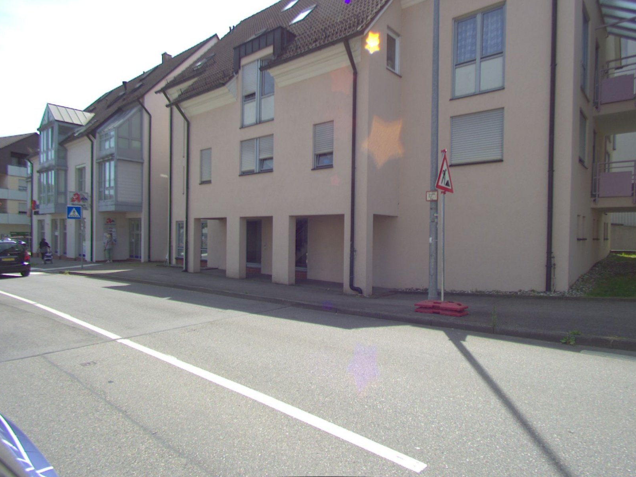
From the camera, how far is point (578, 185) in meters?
9.96

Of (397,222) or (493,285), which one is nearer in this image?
(493,285)

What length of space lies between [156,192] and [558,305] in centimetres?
2233

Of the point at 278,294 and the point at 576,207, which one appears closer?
the point at 278,294

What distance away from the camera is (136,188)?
23.4 m

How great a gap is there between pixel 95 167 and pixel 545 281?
2418 cm

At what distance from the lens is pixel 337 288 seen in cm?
1155

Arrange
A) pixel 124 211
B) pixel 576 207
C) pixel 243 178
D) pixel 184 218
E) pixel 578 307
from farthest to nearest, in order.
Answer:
pixel 124 211
pixel 184 218
pixel 243 178
pixel 576 207
pixel 578 307

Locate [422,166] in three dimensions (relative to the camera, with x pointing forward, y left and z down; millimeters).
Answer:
(11646, -3104, -2071)

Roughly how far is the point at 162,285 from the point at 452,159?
929 centimetres

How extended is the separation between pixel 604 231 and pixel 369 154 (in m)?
10.3

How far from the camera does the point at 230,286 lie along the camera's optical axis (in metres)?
10.7

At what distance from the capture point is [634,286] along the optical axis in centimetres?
837

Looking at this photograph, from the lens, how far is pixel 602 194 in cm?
1154

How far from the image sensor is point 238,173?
14.6m

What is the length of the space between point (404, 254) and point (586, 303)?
523 cm

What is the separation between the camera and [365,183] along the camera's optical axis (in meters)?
10.9

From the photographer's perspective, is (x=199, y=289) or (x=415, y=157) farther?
(x=415, y=157)

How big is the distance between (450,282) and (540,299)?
9.64 ft

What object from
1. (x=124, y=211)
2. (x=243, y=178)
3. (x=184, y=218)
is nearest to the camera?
(x=243, y=178)

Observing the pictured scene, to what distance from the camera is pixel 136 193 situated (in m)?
23.4

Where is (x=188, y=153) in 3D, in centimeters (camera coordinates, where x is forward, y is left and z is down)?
(1684, 546, -349)

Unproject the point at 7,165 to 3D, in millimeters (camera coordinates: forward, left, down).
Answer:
(47330, 36325, -8372)
